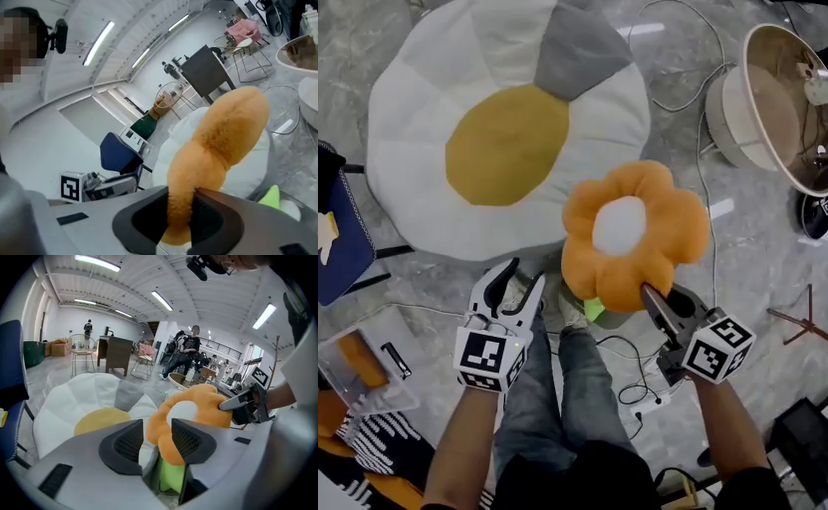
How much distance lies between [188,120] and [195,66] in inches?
31.37

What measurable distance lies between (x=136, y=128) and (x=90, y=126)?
1300 millimetres

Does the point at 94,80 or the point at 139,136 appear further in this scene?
the point at 94,80

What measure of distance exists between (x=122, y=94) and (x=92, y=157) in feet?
12.155

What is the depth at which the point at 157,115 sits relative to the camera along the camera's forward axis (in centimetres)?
417.3

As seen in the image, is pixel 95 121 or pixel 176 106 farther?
pixel 176 106

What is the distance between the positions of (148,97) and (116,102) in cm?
202.9

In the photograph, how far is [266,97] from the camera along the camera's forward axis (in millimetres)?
629

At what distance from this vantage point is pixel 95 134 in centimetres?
259.5

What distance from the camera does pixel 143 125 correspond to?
3.209m

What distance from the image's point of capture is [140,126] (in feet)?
10.381

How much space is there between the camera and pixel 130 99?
16.837 feet

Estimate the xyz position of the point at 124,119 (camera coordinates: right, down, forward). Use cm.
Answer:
(-126.4, -29.0, 378.3)

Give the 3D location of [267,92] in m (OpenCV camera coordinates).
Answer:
(1.072, -0.396, 0.649)

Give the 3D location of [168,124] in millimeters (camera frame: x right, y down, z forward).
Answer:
(254, -80, 2593)

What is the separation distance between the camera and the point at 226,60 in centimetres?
280.9

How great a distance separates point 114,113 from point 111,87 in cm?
169.5

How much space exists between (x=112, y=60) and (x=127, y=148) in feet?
13.191

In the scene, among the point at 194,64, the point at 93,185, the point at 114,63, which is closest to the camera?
the point at 93,185

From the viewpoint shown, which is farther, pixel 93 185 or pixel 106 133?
pixel 106 133

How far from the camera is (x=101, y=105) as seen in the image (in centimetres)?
350.3

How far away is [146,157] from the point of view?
2202mm

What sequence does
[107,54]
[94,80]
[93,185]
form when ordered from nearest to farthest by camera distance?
[93,185]
[107,54]
[94,80]
